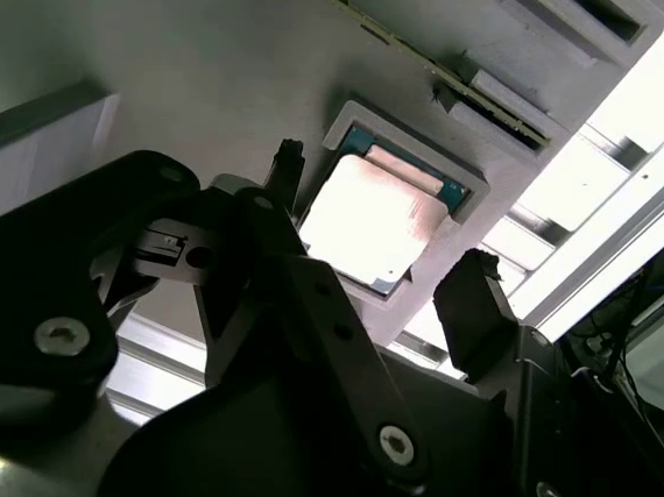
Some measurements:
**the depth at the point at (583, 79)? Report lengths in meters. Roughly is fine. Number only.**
0.15

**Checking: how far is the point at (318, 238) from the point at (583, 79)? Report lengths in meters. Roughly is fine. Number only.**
0.10

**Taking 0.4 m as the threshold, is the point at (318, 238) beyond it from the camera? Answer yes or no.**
No

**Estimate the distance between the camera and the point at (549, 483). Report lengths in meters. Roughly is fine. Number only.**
0.07

